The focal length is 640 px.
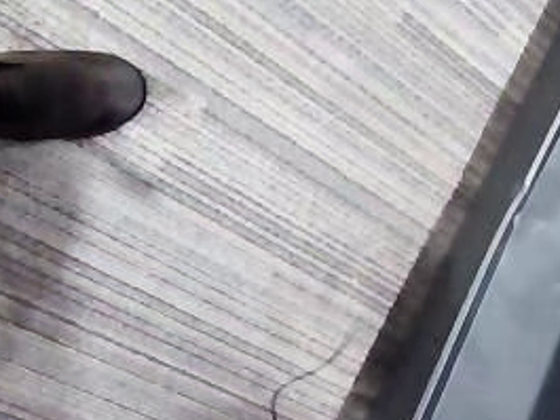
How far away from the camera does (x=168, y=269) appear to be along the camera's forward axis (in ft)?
1.916

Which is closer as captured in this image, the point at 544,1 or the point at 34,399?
the point at 34,399

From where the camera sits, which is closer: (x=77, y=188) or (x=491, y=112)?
(x=77, y=188)

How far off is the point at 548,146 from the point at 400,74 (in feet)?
0.568

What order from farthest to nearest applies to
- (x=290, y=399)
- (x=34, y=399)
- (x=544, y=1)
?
(x=544, y=1) > (x=290, y=399) > (x=34, y=399)

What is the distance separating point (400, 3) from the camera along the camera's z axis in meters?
0.621

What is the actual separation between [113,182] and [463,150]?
1.080ft

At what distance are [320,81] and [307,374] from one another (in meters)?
0.269

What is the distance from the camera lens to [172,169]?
581 millimetres

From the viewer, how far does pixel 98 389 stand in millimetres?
574

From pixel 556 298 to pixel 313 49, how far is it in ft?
1.043

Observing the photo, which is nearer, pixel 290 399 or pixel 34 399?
pixel 34 399

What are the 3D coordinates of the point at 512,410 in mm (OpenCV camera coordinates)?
(190, 167, 522)

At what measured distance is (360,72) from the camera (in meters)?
0.614

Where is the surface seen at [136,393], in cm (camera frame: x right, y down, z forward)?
(-10.6, 14.3, 58.1)

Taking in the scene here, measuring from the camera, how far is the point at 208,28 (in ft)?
1.900

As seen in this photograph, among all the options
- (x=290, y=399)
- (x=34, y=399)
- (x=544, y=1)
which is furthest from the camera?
(x=544, y=1)

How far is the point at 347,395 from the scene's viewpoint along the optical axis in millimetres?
627

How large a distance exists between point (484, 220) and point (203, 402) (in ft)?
0.934

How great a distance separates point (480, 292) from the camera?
0.510 metres

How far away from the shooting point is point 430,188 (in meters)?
0.640

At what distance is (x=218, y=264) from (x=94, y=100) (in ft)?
0.562

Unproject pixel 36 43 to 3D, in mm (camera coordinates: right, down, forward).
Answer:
(-182, -132, 552)
